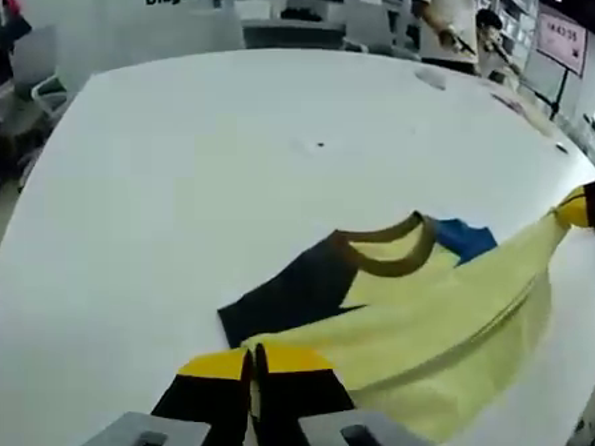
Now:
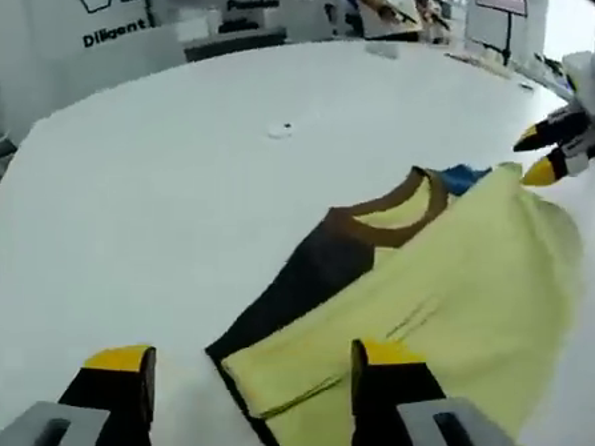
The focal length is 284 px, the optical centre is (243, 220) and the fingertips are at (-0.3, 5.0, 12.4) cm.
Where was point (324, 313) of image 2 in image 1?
[309, 332]
